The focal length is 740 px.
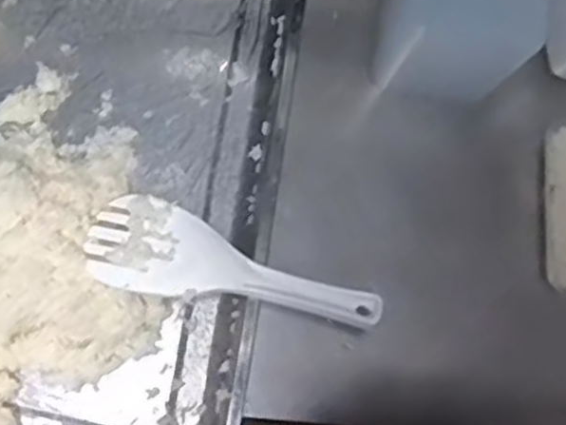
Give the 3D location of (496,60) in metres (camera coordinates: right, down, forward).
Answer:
(0.192, -0.141, 0.711)

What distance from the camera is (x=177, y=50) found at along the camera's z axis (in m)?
0.730

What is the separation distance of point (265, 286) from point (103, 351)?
150mm

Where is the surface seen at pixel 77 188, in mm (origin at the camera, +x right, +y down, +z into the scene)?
(-184, -21, 644)

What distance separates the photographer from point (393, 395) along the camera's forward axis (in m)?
0.714

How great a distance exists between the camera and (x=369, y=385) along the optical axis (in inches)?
27.75

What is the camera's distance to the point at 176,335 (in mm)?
670

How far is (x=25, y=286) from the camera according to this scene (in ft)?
1.936

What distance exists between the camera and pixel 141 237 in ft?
2.079

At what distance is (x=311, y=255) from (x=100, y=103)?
0.249m

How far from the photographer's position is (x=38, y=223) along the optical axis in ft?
1.992

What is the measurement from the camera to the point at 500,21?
0.693 m

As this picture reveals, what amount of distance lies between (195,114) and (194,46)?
74mm

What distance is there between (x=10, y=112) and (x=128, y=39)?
0.140 m

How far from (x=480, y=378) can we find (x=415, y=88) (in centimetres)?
27.8

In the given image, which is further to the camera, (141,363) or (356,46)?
(356,46)

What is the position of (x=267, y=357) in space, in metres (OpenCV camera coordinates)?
(-0.016, 0.124, 0.661)

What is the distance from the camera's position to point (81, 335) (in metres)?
0.645

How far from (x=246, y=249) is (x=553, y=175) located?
0.297 m
